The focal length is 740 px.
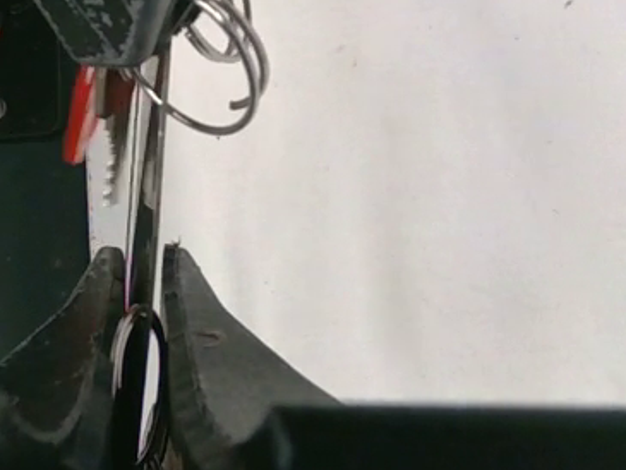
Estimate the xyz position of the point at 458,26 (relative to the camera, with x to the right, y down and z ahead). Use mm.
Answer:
(77, -115, 423)

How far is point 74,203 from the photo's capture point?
349mm

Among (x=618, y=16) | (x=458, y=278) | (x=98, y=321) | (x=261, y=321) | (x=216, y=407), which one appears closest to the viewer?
(x=216, y=407)

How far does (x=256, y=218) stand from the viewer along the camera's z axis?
0.365 meters

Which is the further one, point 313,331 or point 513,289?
point 513,289

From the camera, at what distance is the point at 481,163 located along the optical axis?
1.306 feet

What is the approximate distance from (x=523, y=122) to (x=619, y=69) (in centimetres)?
6.6

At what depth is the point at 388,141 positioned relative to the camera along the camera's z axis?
39.2 cm

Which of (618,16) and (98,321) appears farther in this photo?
(618,16)

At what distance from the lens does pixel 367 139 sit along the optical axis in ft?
1.281

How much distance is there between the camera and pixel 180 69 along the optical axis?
38.3 cm

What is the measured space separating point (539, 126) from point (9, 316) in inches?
11.17

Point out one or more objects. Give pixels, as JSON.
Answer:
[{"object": "red tag", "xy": [83, 117]}]

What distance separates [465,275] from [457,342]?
0.107ft

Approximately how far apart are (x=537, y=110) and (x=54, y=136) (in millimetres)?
251

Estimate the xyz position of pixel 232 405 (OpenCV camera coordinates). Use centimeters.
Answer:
(-0.8, 1.7, 7.5)

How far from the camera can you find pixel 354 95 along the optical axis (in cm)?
39.7

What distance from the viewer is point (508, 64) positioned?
421 millimetres
